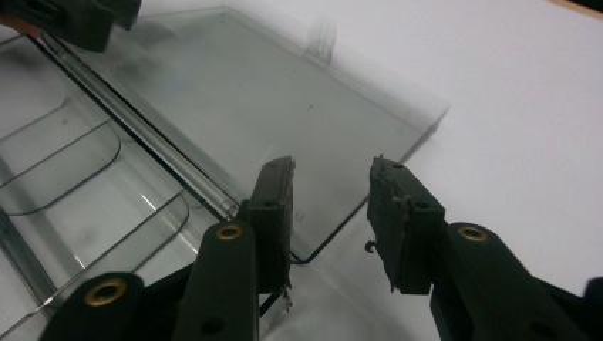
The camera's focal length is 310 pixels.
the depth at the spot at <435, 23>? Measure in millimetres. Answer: 240mm
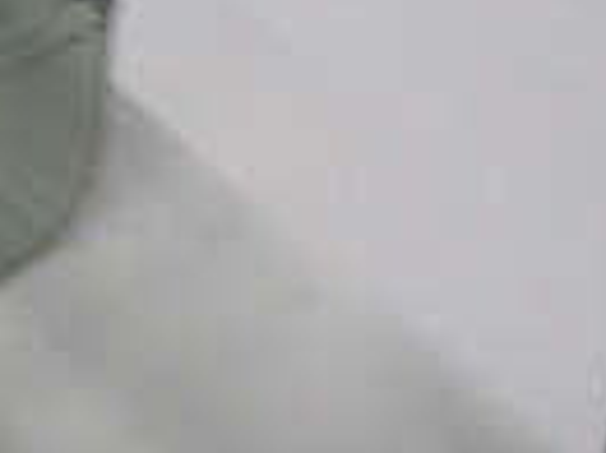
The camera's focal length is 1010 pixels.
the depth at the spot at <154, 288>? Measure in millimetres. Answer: 167mm
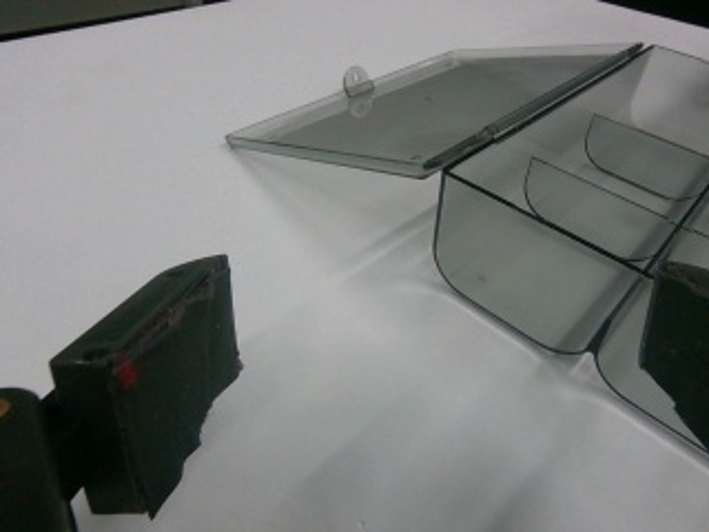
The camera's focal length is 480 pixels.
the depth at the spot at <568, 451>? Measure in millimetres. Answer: 125mm
